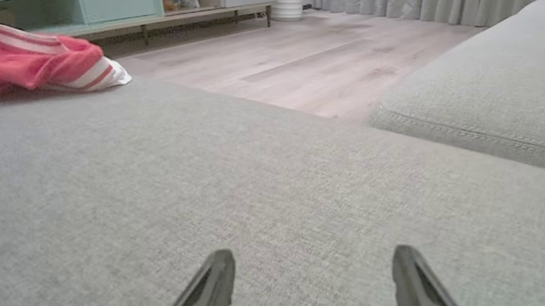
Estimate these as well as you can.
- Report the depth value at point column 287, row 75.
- 191.7 cm
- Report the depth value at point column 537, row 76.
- 44.4 cm
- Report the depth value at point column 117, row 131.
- 26.5 cm
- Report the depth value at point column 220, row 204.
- 17.5 cm
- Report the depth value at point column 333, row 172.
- 20.4 cm
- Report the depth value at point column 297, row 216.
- 16.2 cm
